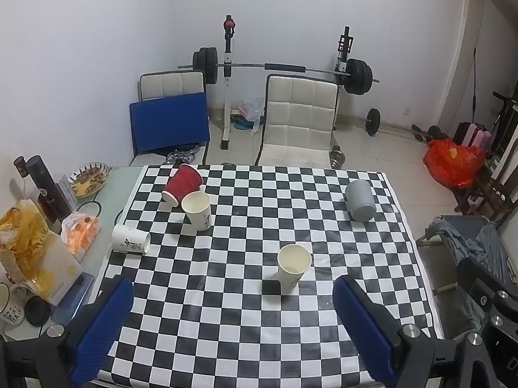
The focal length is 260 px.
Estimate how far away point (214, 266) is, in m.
0.614
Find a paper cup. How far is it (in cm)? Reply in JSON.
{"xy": [293, 269], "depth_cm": 52.8}
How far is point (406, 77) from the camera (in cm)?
203.8
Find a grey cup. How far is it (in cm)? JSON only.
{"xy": [359, 199], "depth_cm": 67.5}
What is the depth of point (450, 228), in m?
1.172
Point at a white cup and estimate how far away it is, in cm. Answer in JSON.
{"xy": [130, 239], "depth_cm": 60.3}
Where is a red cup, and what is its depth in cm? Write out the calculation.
Pixel: (182, 183)
Edge pixels: (168, 203), (196, 170)
Span in the image = sqrt((196 - 168)^2 + (203 - 170)^2) = 43 px
Physical span: about 12.6 cm
Distance from the camera = focal length * physical span / span in the image = 260 * 12.6 / 43 = 76.2 cm
